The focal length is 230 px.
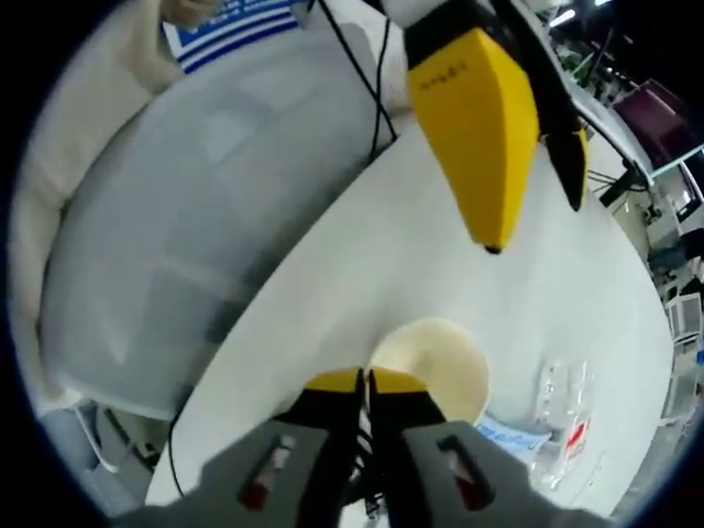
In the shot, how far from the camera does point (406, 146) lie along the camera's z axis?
0.843 feet

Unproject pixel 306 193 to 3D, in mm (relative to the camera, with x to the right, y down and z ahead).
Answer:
(-60, -79, 233)

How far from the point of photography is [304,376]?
168 millimetres

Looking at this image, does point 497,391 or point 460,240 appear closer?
point 497,391

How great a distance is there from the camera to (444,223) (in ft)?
0.722

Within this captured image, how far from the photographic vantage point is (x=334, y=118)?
8.19 inches

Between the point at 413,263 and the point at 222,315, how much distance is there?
0.208 metres

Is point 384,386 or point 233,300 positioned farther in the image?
point 233,300

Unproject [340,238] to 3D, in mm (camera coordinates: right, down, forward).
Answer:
(-20, -27, 210)

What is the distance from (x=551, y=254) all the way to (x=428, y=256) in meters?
0.175

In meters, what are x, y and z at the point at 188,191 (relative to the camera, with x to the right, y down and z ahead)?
(-0.141, -0.061, 0.140)

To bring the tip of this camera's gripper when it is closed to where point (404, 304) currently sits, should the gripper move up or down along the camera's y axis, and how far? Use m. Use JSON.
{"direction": "up", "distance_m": 0.024}

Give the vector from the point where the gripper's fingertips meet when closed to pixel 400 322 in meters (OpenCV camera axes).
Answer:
(0.020, -0.009, 0.058)

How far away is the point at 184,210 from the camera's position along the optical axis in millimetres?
144

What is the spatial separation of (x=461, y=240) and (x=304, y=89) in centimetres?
21.4

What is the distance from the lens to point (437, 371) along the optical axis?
0.112m

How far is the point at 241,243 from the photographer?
203 mm

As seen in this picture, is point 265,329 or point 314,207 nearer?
point 265,329

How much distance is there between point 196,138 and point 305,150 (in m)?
0.110

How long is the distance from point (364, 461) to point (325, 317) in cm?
12.9

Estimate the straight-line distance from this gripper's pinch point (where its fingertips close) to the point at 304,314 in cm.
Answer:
8.5

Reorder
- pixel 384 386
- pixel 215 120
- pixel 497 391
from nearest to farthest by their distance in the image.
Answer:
1. pixel 384 386
2. pixel 215 120
3. pixel 497 391

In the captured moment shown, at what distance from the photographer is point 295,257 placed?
202 mm

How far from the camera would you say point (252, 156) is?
0.169 meters

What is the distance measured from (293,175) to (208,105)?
0.114 m

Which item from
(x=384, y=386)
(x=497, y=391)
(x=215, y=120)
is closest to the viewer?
(x=384, y=386)

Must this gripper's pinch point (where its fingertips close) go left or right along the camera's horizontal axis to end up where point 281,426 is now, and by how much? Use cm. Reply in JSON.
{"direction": "left", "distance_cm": 3.6}
